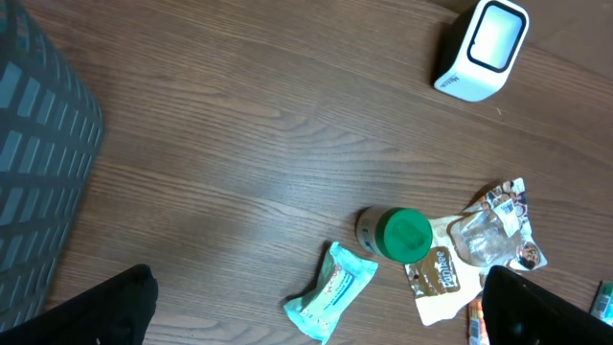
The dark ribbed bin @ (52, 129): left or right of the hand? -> left
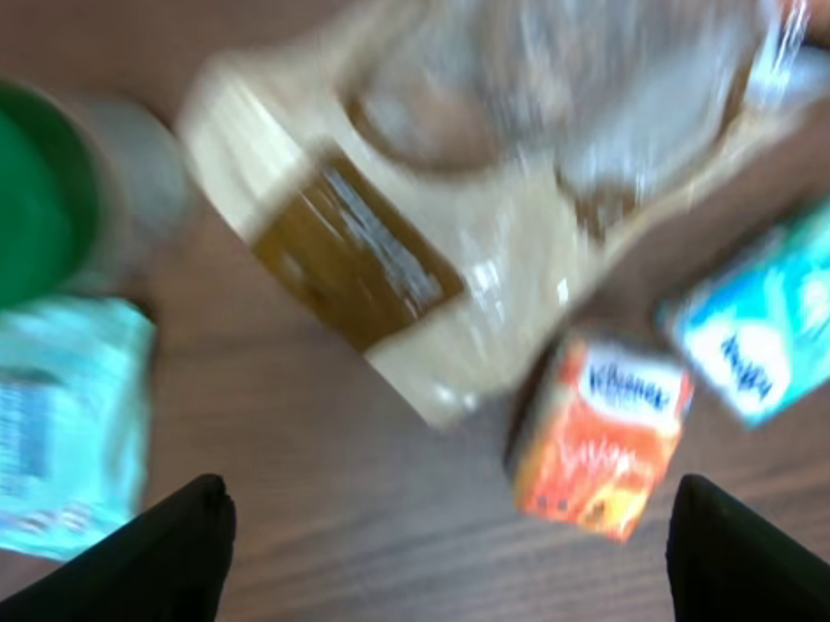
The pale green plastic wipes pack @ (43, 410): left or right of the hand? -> left
